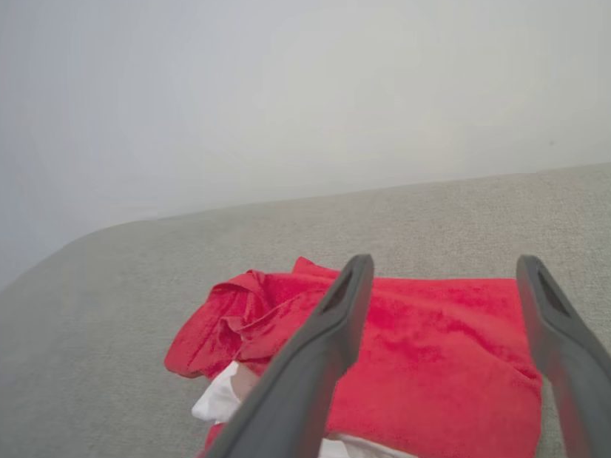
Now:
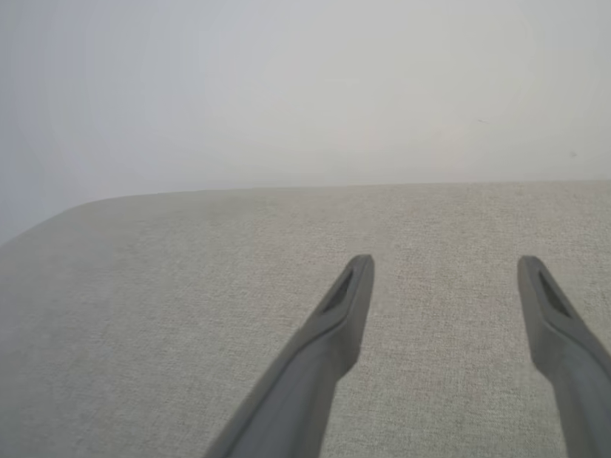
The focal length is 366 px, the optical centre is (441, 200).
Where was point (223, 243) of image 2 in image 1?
[216, 257]
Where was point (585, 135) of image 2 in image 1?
[564, 123]
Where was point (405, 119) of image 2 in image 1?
[388, 124]
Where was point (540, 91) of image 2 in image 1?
[515, 85]
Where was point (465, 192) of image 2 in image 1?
[445, 189]
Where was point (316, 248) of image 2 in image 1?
[303, 254]
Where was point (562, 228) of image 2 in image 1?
[535, 214]
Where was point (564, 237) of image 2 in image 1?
[536, 222]
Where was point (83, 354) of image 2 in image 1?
[92, 369]
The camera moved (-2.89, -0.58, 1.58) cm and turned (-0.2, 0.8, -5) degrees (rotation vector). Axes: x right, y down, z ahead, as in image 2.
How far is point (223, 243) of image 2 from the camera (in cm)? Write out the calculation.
In image 1: (216, 257)
Lens distortion: small
Corrected for the turn = (216, 257) rotated by (0.2, -0.8, 5) degrees = (205, 236)
Shift in x = 205 − 223 = -18 px
Pixels from centre = 205 − 441 = -236 px
Depth = (focal length × move right − pixels from centre × move ahead) / shift = (366 × (-2.89) − (-236) × 1.58) / (-18) = (-1057.74 − (-372.88)) / (-18) = -684.86 / (-18) = 38.0 cm
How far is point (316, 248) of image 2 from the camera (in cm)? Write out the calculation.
In image 1: (303, 254)
Lens distortion: small
Corrected for the turn = (303, 254) rotated by (0.2, -0.8, 5) degrees = (293, 240)
Shift in x = 293 − 316 = -23 px
Pixels from centre = 293 − 441 = -148 px
Depth = (focal length × move right − pixels from centre × move ahead) / shift = (366 × (-2.89) − (-148) × 1.58) / (-23) = (-1057.74 − (-233.84)) / (-23) = -823.9 / (-23) = 35.8 cm
